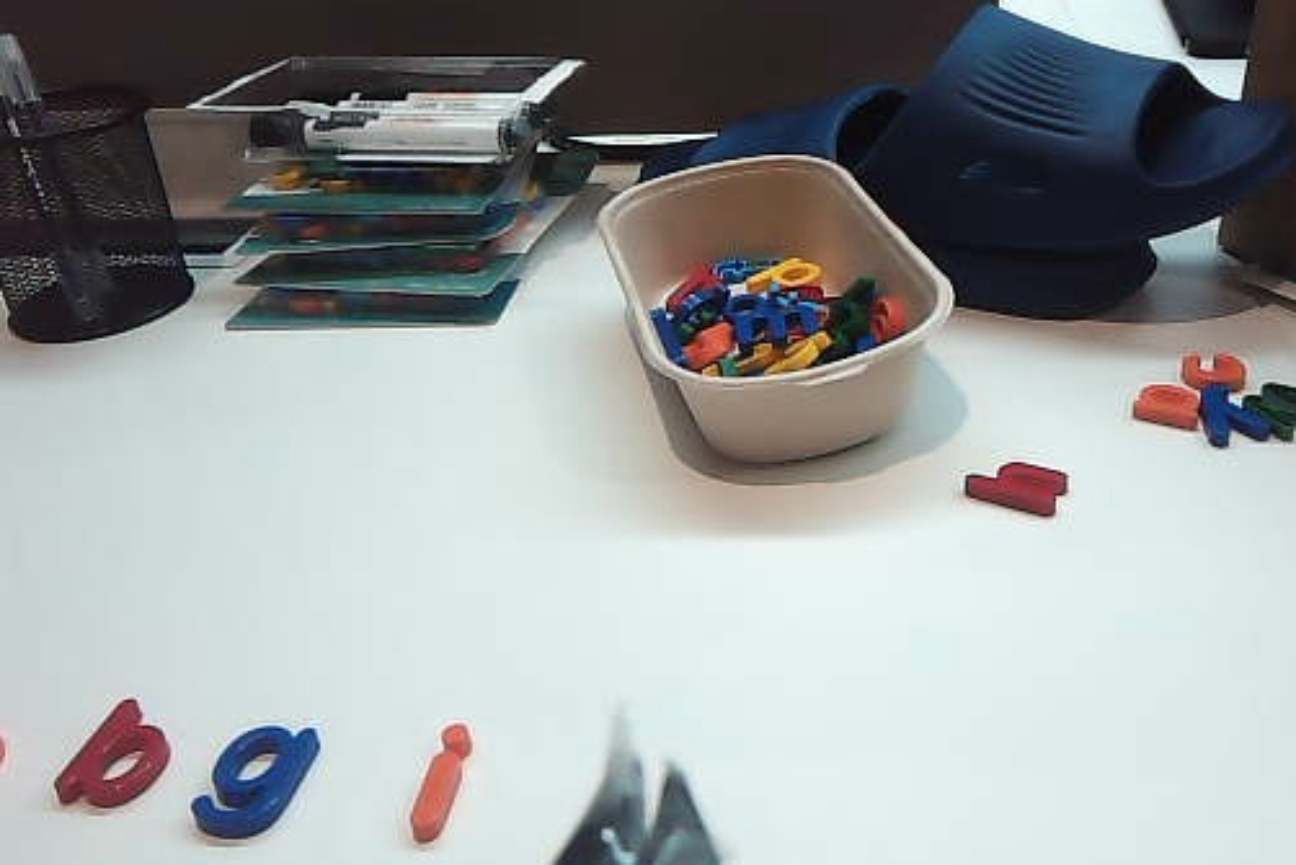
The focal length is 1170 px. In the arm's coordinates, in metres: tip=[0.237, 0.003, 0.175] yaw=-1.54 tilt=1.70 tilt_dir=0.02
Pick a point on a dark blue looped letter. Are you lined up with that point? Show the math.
Dark blue looped letter: pixel (251, 781)
Where the gripper would land, going straight down: below the image
Error right in the image ≈ -0.132 m
Error up in the image ≈ 0.155 m
Image right, in the arm's axes = (cos(yaw), sin(yaw)) = (cos(-1.54), sin(-1.54)) = (0.031, -1.000)
Image up, in the arm's axes = (-sin(yaw), cos(yaw)) = (1.000, 0.031)
Move = error right × image right + error up × image up = -0.132 × (0.031, -1.000) + 0.155 × (1.000, 0.031) = (0.151, 0.137) m
Target = tip + move = (0.237, 0.003) + (0.151, 0.137) = (0.388, 0.140) m
Length of the move = √(0.151² + 0.137²) = 0.204 m
Lined up (within 0.02 m)? 0.204 ≥ 0.02, so no
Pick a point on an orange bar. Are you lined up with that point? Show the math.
Orange bar: pixel (437, 786)
Where the gripper would land, going straight down: below the image
Error right in the image ≈ -0.084 m
Error up in the image ≈ 0.153 m
Image right, in the arm's axes = (cos(yaw), sin(yaw)) = (cos(-1.54), sin(-1.54)) = (0.031, -1.000)
Image up, in the arm's axes = (-sin(yaw), cos(yaw)) = (1.000, 0.031)
Move = error right × image right + error up × image up = -0.084 × (0.031, -1.000) + 0.153 × (1.000, 0.031) = (0.150, 0.089) m
Target = tip + move = (0.237, 0.003) + (0.150, 0.089) = (0.387, 0.092) m
Length of the move = √(0.150² + 0.089²) = 0.174 m
Lined up (within 0.02 m)? 0.174 ≥ 0.02, so no
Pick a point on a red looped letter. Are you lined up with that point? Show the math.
Red looped letter: pixel (109, 752)
Where the gripper would land, going straight down: below the image
Error right in the image ≈ -0.177 m
Error up in the image ≈ 0.168 m
Image right, in the arm's axes = (cos(yaw), sin(yaw)) = (cos(-1.54), sin(-1.54)) = (0.031, -1.000)
Image up, in the arm's axes = (-sin(yaw), cos(yaw)) = (1.000, 0.031)
Move = error right × image right + error up × image up = -0.177 × (0.031, -1.000) + 0.168 × (1.000, 0.031) = (0.163, 0.182) m
Target = tip + move = (0.237, 0.003) + (0.163, 0.182) = (0.400, 0.185) m
Length of the move = √(0.163² + 0.182²) = 0.244 m
Lined up (within 0.02 m)? 0.244 ≥ 0.02, so no
